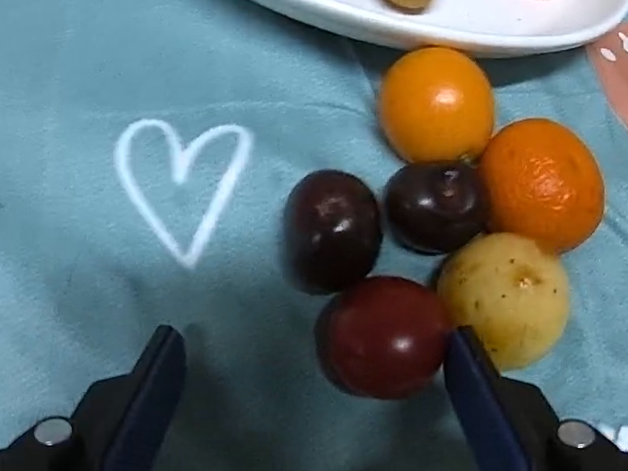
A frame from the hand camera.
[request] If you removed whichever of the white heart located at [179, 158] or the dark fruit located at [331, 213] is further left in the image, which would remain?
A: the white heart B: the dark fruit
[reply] B
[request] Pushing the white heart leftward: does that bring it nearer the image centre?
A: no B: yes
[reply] A
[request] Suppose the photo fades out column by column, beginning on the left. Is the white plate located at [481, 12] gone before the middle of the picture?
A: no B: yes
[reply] A
